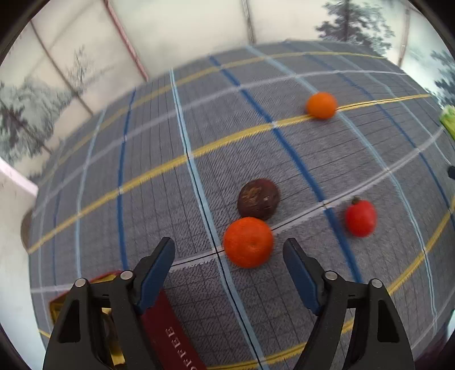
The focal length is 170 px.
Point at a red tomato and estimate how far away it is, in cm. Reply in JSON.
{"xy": [360, 217], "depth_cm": 10.4}
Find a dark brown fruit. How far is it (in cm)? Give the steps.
Pixel: (258, 198)
Edges: (238, 195), (279, 201)
Span in pixels = sqrt((279 - 238)^2 + (201 - 195)^2) = 41 px
True span: about 3.3 cm
Depth = focal length * true span / span in pixels = 170 * 3.3 / 41 = 13.7 cm
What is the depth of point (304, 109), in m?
0.195
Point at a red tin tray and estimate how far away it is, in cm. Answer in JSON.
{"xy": [168, 324], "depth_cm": 10.3}
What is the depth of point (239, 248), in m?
0.113
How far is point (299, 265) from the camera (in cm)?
8.2
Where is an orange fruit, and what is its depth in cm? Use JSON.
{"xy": [248, 242], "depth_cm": 11.3}
